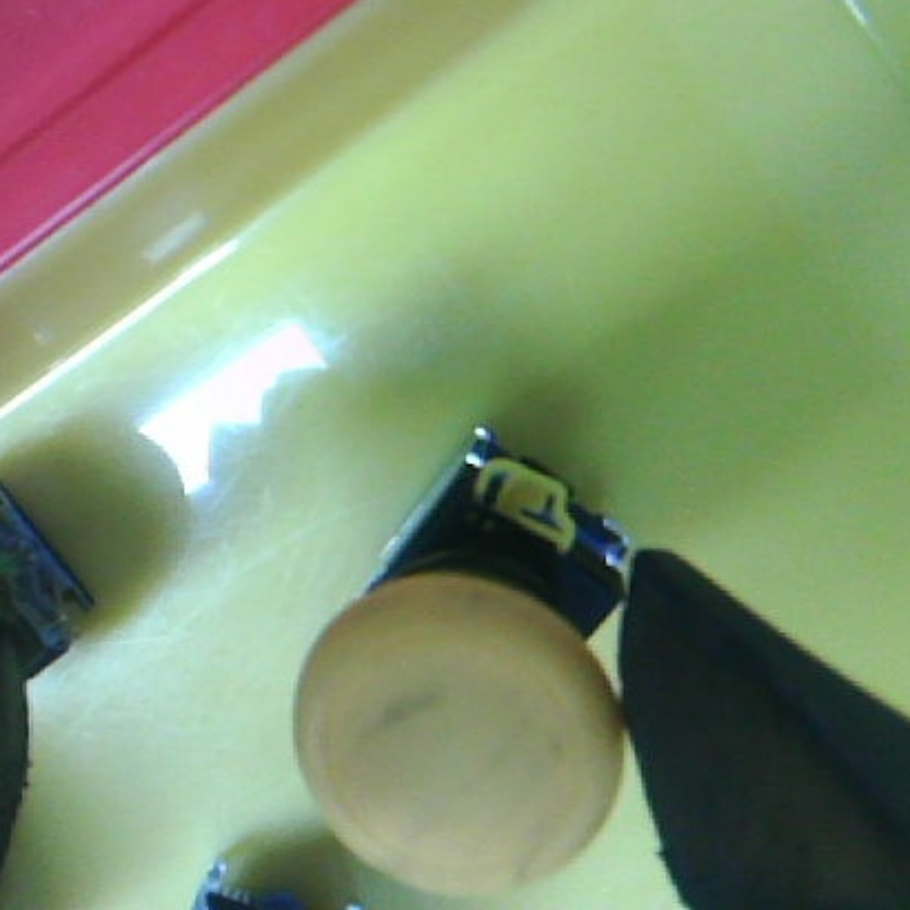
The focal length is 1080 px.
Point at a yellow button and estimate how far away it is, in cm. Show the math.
Location: (458, 726)
Edges: (296, 733), (620, 733)
Size in pixels = 620 − 296 = 324 px
Physical size ≈ 3.5 cm
Depth = focal length × physical size / size in pixels = 1080 × 3.5 / 324 = 11.7 cm
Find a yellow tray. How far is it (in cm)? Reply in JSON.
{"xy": [644, 187], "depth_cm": 19.1}
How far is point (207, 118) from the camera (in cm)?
17.7
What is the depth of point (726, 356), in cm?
19.0
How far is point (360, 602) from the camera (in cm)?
12.3
